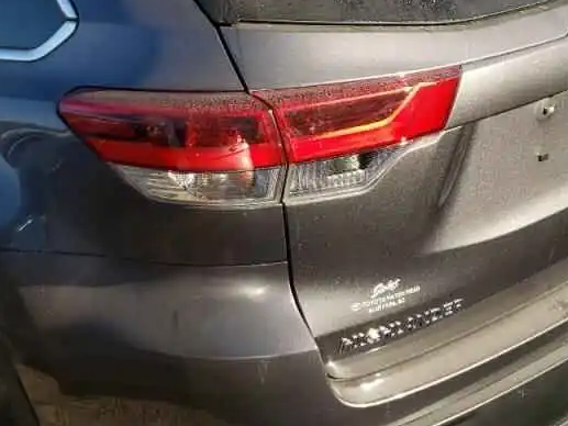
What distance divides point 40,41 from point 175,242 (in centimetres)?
54

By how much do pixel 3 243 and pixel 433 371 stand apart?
87 centimetres

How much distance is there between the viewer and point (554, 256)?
7.78 feet

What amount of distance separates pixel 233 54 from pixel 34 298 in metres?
0.63

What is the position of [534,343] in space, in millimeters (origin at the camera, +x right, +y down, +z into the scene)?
(495, 257, 2281)

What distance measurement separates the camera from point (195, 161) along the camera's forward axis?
1950 mm

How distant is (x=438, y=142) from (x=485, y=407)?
52 centimetres

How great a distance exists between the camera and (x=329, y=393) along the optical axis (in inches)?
80.0

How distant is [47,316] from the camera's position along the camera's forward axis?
7.03 ft

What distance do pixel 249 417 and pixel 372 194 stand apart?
46cm

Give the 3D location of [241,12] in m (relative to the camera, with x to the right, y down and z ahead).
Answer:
(-0.08, -0.36, 2.01)

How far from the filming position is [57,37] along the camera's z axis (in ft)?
7.12

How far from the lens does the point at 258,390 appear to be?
200 centimetres

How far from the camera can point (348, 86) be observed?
1.97 metres

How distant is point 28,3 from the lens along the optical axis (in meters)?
2.26

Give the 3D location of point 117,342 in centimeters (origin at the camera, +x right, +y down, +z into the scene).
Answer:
(-31, 24, 206)

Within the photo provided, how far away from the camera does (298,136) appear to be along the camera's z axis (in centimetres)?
195

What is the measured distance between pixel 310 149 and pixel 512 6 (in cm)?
56
